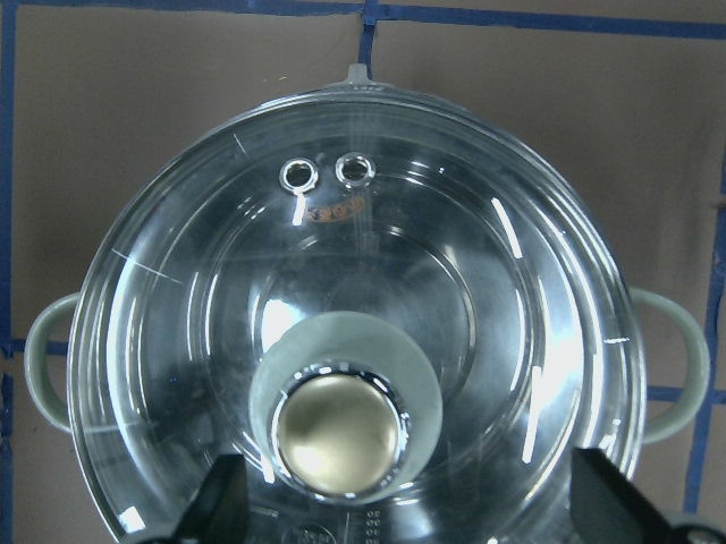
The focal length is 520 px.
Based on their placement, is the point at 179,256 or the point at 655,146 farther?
the point at 655,146

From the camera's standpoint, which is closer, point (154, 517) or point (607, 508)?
point (607, 508)

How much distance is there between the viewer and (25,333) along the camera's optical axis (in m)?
0.363

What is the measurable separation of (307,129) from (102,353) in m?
0.130

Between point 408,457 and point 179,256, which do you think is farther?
point 179,256

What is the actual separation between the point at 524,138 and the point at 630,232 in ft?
0.302

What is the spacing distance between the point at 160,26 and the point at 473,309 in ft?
0.900

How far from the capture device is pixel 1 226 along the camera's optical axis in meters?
0.357

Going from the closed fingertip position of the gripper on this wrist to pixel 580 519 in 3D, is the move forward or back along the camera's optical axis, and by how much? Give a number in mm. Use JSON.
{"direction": "back", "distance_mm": 31}

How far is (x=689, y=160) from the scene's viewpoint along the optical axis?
1.098 ft

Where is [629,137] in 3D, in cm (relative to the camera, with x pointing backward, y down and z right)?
(-33.5, -8.4, 16.6)

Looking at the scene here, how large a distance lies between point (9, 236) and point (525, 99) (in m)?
0.358

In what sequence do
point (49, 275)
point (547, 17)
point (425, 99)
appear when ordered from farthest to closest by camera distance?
point (49, 275) > point (547, 17) > point (425, 99)

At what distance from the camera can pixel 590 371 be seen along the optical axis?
230mm

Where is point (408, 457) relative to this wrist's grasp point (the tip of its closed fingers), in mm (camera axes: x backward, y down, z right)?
(-7, 0, 2)

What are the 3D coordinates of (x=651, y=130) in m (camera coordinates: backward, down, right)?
(-0.334, -0.088, 0.180)

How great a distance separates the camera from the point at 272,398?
16.8 cm

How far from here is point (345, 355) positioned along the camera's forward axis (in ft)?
0.537

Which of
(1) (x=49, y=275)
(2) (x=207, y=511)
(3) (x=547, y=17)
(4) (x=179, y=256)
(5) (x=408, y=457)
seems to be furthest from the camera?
(1) (x=49, y=275)

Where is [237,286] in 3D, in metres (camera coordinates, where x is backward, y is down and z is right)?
(-0.251, 0.008, -0.063)

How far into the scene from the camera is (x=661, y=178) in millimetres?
336

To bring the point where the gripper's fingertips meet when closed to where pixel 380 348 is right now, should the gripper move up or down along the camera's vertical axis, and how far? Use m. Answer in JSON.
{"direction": "up", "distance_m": 0.034}

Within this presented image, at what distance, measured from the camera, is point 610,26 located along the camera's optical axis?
0.331 metres

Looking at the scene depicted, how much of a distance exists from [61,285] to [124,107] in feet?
0.422

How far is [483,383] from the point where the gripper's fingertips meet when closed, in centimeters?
10.3

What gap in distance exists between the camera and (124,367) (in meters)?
0.230
